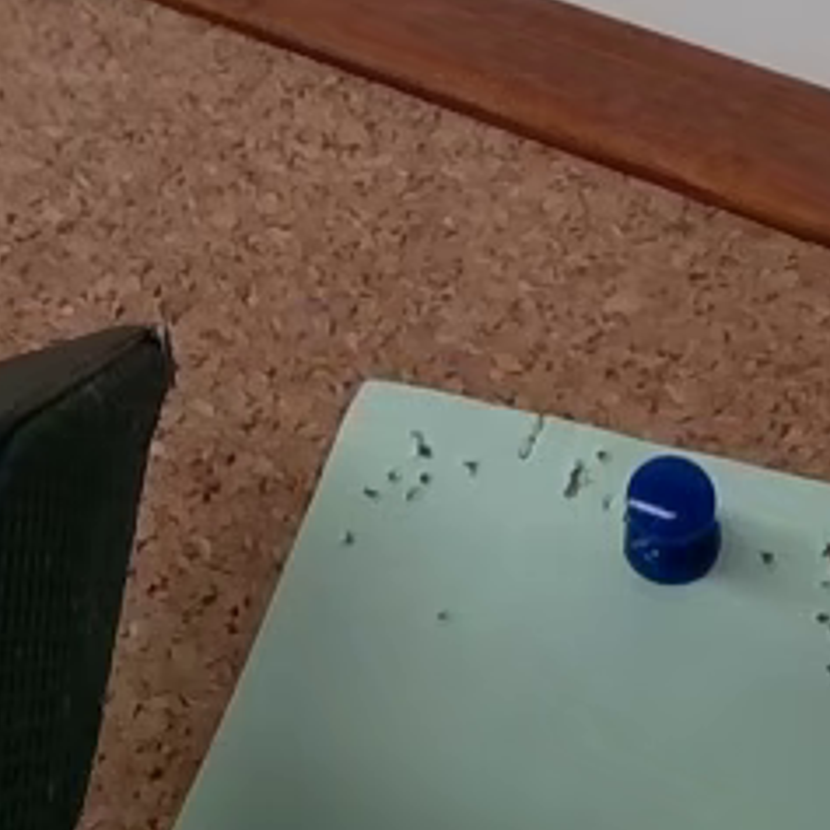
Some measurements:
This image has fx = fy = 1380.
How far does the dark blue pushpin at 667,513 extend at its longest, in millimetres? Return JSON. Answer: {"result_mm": 10}
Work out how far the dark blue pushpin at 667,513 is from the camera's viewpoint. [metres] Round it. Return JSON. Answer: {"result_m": 0.11}
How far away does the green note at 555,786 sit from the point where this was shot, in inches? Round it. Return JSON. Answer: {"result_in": 4}
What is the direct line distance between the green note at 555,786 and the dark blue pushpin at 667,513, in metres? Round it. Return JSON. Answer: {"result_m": 0.02}
